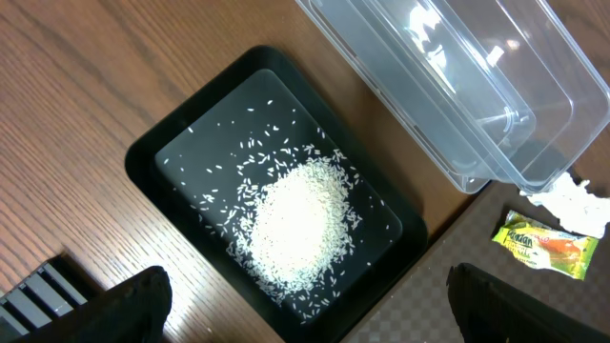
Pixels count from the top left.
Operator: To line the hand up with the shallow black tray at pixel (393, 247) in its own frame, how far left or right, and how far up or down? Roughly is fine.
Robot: right by 10 cm / down by 16 cm
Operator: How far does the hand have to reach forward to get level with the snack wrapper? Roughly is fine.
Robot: 23 cm
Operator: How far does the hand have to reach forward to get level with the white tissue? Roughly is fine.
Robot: 25 cm
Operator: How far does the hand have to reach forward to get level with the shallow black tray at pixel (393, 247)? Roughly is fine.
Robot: 21 cm
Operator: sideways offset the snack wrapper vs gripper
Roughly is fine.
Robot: right by 30 cm
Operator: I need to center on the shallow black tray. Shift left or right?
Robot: right
